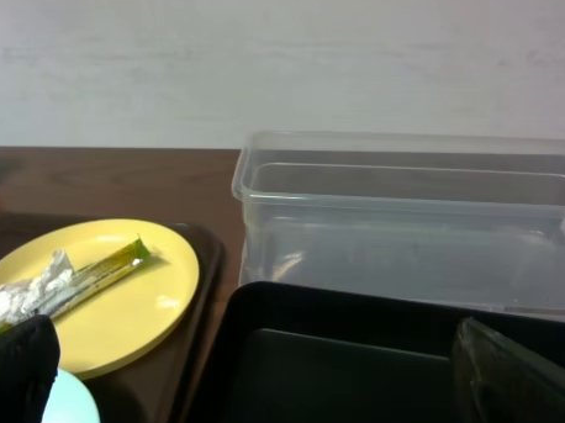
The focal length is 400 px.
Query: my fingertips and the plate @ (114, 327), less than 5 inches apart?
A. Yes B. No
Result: B
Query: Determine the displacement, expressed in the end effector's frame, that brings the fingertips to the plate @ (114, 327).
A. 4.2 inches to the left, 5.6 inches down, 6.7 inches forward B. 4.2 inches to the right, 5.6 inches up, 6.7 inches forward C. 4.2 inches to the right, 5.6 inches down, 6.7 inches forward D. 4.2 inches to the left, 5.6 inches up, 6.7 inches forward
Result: A
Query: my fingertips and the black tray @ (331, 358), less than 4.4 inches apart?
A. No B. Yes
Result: A
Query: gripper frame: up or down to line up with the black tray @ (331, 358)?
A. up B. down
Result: B
